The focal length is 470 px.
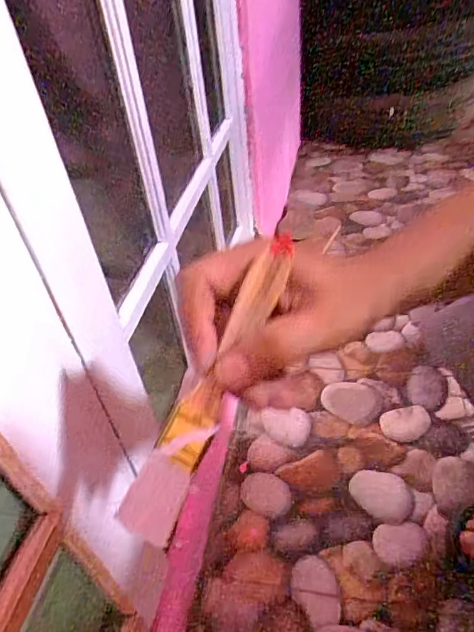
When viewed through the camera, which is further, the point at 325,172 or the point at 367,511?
the point at 325,172

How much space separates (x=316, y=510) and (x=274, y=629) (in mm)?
170

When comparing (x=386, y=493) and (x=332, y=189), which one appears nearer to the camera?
(x=386, y=493)

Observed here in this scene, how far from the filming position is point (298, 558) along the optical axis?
662 millimetres

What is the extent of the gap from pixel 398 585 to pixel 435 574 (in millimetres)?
51

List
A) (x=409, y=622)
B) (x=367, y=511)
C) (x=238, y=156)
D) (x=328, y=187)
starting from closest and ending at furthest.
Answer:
(x=409, y=622)
(x=367, y=511)
(x=238, y=156)
(x=328, y=187)

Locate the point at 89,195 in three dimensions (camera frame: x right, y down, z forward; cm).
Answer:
(-14.1, -11.5, 44.9)

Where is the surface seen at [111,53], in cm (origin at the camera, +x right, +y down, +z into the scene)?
(-10.7, -22.3, 40.0)

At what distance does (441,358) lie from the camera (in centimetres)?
51.3

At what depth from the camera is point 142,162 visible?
0.459 m

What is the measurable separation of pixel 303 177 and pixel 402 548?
1.074m

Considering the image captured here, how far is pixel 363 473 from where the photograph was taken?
0.747m

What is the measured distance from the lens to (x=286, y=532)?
689 millimetres

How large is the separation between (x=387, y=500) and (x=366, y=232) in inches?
28.05

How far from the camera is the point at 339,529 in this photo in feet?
2.262

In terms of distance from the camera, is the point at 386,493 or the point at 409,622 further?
the point at 386,493

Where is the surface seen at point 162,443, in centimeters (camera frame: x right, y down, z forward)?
(-3.7, 6.3, 23.2)

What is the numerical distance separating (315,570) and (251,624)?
11.0 centimetres

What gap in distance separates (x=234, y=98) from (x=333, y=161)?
59.2cm

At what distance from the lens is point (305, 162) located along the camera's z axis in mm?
1412

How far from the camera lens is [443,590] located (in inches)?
24.10

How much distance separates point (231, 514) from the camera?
2.313 feet

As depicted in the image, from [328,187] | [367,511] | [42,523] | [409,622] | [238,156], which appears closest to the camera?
[42,523]
